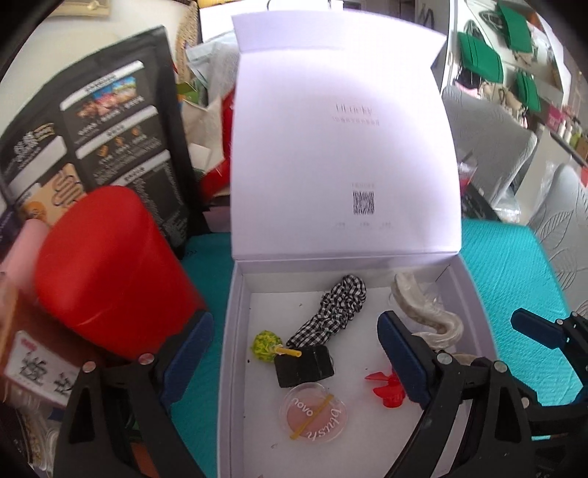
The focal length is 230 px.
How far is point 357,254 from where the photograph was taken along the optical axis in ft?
0.609

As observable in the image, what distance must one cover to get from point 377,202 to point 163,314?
0.187m

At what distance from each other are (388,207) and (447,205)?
0.068 m

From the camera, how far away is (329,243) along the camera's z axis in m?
0.184

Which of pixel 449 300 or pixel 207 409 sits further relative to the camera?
pixel 449 300

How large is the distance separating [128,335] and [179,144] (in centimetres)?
18.3

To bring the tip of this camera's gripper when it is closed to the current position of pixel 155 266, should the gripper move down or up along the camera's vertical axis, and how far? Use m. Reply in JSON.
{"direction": "up", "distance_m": 0.024}

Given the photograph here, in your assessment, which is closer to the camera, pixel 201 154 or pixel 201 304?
pixel 201 304

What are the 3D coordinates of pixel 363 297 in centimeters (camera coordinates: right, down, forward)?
(6.4, 4.5, 19.6)

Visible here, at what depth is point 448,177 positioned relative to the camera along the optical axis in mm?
177

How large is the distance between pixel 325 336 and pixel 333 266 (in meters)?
0.061

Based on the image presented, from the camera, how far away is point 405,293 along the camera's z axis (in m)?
0.166

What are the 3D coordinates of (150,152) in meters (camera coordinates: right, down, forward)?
(-0.135, -0.092, 0.169)

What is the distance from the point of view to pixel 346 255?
0.186 meters

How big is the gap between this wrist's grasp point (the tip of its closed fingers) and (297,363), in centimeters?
5.4

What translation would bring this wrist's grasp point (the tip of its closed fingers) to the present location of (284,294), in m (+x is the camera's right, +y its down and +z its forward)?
(-0.008, 0.011, 0.095)

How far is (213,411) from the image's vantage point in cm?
15.3

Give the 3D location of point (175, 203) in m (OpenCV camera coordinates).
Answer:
(-0.127, -0.048, 0.216)

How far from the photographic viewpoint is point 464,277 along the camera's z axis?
175 millimetres

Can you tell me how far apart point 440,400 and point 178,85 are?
19.43 inches

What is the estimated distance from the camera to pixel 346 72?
0.558 ft

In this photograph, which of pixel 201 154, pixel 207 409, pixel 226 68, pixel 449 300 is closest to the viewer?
pixel 207 409

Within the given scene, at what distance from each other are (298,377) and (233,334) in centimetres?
5.8

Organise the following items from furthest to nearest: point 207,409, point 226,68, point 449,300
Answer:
point 226,68
point 449,300
point 207,409

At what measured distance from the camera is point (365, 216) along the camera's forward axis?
0.595 feet

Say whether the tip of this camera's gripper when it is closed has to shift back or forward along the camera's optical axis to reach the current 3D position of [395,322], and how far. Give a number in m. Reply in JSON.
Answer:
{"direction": "back", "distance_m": 0.035}

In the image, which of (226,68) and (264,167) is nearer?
(264,167)
